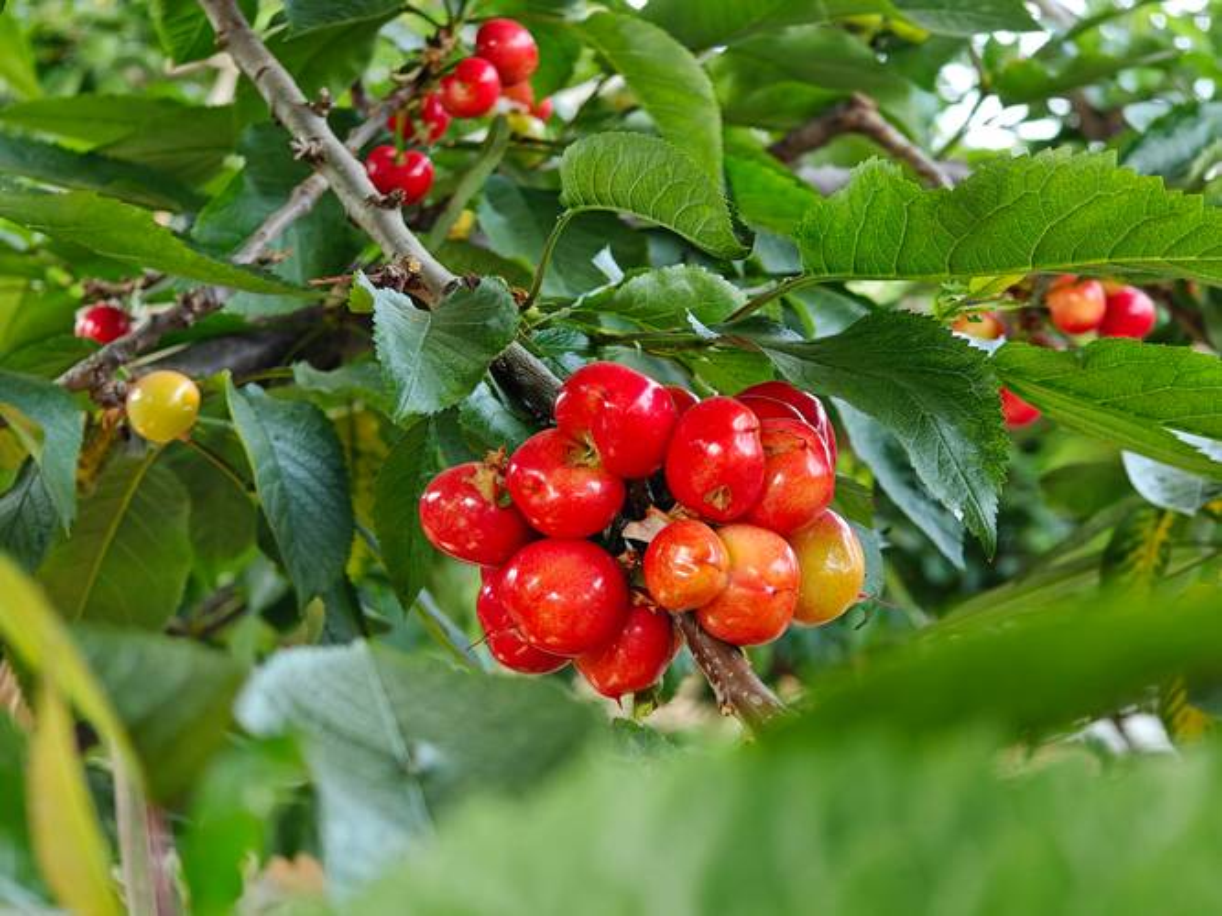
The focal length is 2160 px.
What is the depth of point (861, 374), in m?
0.43
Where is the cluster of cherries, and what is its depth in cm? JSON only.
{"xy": [658, 499], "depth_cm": 42.8}
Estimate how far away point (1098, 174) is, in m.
0.42
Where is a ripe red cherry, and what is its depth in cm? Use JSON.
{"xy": [565, 596], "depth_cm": 39.6}
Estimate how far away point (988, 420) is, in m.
0.42
